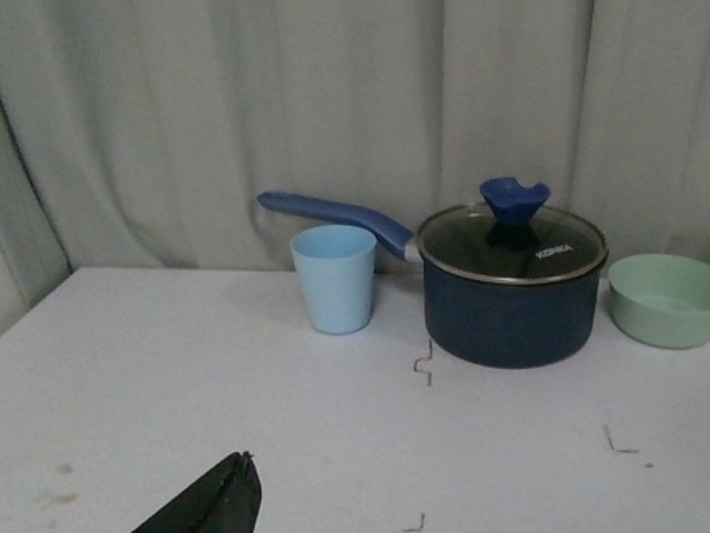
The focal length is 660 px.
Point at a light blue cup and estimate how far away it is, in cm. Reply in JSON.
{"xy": [333, 257], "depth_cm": 62.7}
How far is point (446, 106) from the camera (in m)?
0.59
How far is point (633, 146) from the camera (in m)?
0.62
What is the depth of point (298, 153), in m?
0.62
